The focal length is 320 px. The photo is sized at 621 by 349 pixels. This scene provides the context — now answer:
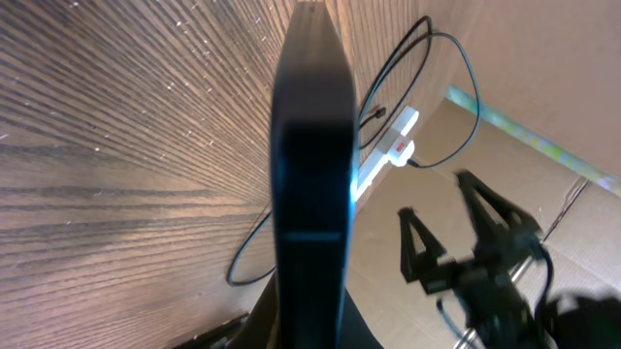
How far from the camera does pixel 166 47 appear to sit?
134 mm

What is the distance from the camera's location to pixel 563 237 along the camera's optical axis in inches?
32.79

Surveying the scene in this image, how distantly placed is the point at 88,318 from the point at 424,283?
0.307 meters

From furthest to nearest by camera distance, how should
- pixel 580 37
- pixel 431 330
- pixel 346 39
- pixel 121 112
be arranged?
pixel 431 330
pixel 580 37
pixel 346 39
pixel 121 112

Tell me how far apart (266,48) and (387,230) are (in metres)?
0.846

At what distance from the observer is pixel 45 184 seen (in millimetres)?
127

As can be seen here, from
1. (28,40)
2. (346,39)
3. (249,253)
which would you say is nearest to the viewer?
(28,40)

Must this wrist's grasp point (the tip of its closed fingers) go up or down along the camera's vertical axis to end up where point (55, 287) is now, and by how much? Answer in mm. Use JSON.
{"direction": "down", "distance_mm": 26}

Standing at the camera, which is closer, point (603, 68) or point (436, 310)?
point (603, 68)

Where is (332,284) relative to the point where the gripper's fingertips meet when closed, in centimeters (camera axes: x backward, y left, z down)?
(4.0, -0.5, -1.4)

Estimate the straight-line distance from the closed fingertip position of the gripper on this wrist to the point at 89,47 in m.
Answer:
0.112

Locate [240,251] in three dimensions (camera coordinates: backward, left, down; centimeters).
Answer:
(-34.8, 7.9, 8.5)

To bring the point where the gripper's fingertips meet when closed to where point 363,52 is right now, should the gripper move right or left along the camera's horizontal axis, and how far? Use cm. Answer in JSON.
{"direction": "right", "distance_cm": 5.0}

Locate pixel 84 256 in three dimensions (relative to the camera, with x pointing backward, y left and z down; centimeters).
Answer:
(-16.9, 12.3, 4.4)

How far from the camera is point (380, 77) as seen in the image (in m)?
0.366

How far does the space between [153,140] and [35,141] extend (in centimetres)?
5.0

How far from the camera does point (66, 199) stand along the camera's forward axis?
13.9 centimetres

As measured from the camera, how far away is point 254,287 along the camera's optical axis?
50.3cm

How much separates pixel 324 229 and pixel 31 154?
127 millimetres

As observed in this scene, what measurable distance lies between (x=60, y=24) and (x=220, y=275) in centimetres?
29.9

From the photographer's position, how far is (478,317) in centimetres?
30.3

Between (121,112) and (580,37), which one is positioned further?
(580,37)

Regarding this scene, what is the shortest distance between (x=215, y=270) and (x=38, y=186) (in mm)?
226

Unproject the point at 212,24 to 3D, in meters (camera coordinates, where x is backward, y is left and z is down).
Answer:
(-0.146, 0.046, -0.070)

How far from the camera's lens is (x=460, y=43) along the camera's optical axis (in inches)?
25.21

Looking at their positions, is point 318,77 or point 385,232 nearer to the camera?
point 318,77

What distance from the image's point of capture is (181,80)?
151 millimetres
